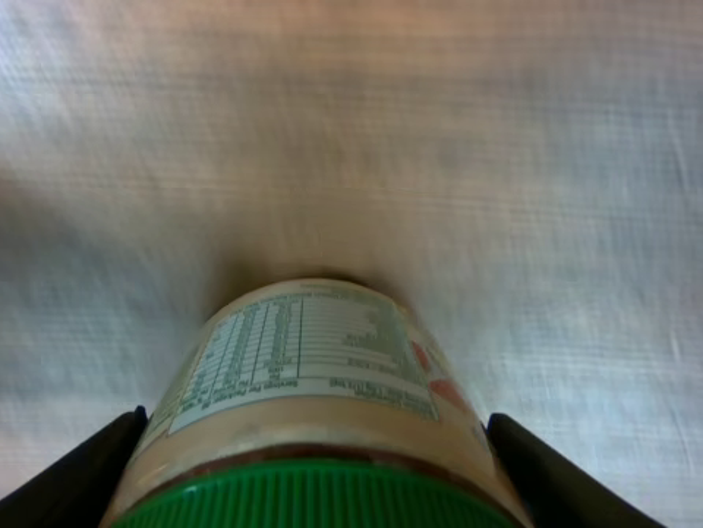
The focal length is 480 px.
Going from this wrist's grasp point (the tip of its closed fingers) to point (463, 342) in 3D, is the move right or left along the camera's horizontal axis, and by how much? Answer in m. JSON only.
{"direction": "right", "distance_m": 0.035}

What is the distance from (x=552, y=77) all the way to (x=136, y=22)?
84 millimetres

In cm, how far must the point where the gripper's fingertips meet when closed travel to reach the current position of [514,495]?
3.8

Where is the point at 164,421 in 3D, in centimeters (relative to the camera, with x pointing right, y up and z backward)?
(-3.0, -2.5, -7.4)

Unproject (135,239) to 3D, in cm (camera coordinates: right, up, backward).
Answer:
(-4.9, 0.5, -10.4)

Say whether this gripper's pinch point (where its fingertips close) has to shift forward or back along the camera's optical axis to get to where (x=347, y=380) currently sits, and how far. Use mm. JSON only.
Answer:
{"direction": "back", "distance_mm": 22}

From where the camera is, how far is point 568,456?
0.457 feet

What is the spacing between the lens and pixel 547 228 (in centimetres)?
11.3

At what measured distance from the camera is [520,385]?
12.9 centimetres

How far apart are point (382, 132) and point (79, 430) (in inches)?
4.31

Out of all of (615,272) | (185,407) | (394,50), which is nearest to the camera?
(185,407)

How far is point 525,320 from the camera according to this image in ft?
0.398

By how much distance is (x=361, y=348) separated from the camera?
0.267 ft

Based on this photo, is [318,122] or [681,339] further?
[681,339]

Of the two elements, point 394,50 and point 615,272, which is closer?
point 394,50

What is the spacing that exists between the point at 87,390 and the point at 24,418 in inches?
0.80

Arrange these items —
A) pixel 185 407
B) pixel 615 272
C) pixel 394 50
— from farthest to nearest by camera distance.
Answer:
pixel 615 272 → pixel 394 50 → pixel 185 407

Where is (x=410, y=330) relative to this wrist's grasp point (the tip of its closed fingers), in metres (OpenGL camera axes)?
(0.020, 0.020, -0.008)

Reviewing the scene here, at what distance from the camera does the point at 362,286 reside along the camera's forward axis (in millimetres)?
114

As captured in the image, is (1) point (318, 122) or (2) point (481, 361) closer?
(1) point (318, 122)

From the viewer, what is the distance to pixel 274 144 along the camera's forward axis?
3.93 inches

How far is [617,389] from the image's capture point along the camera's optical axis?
13.2cm

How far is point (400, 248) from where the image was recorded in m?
0.111

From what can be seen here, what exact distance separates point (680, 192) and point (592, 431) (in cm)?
6.8

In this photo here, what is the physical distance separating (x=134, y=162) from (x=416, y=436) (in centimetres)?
7.9

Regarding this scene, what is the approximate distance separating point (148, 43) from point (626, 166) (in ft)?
0.343

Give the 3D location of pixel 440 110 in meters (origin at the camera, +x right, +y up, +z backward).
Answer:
(0.018, 0.032, -0.101)
